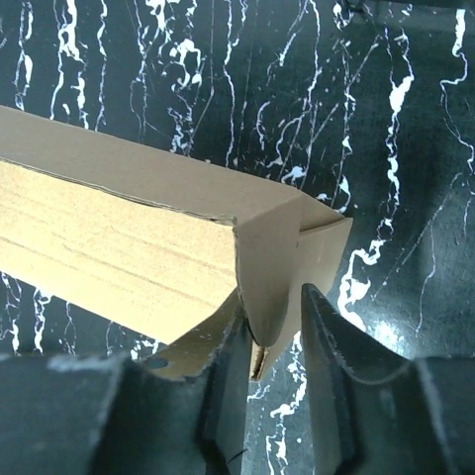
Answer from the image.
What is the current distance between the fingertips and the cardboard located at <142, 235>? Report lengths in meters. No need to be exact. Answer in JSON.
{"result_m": 0.06}

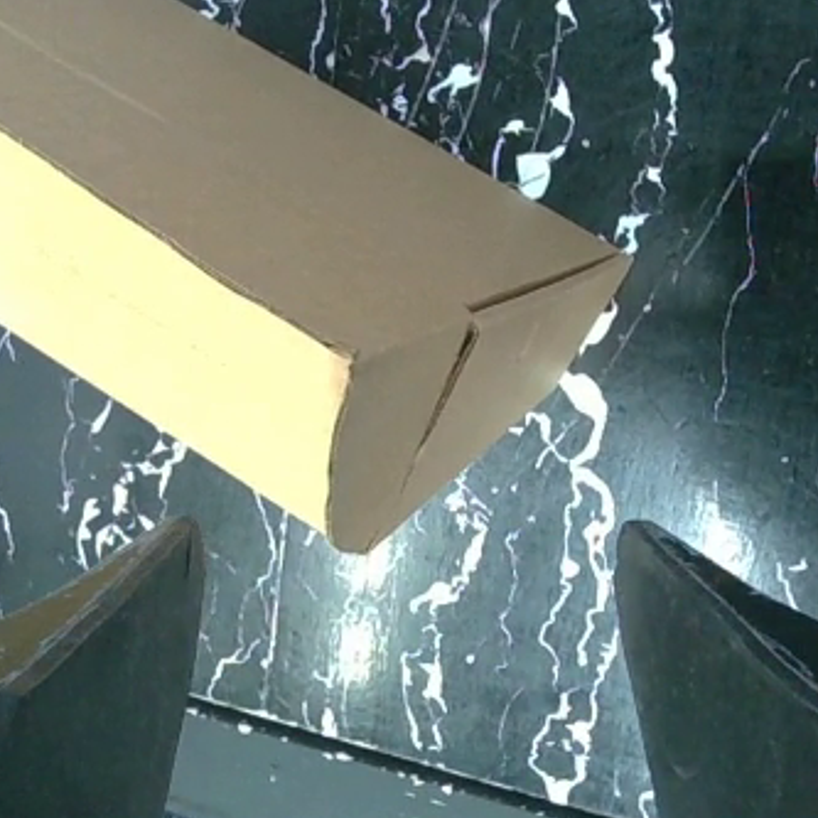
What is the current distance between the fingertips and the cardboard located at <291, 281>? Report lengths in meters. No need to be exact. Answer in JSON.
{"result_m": 0.07}

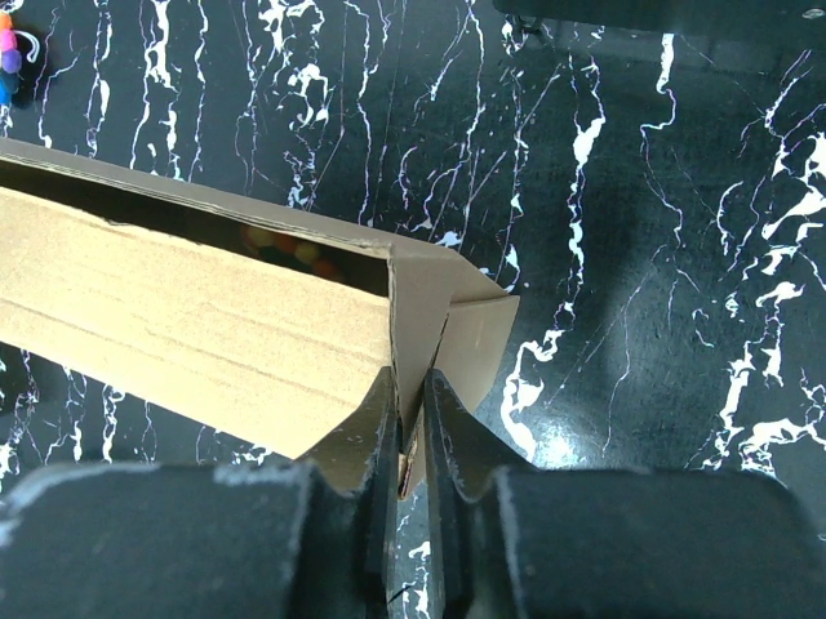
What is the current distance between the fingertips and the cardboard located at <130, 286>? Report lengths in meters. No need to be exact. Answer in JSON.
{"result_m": 0.10}

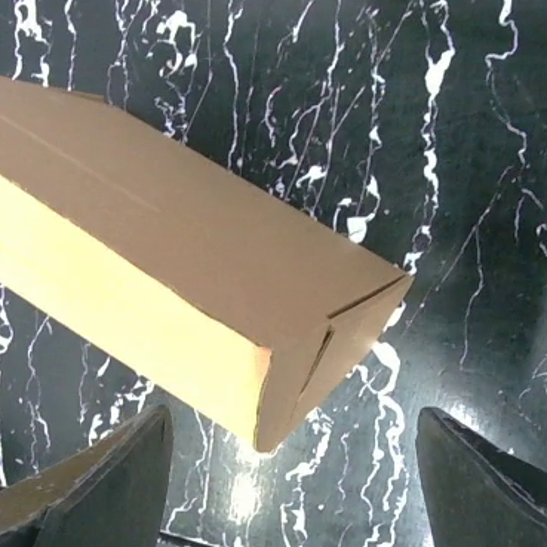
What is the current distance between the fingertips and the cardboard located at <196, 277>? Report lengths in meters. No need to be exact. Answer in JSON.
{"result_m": 0.09}

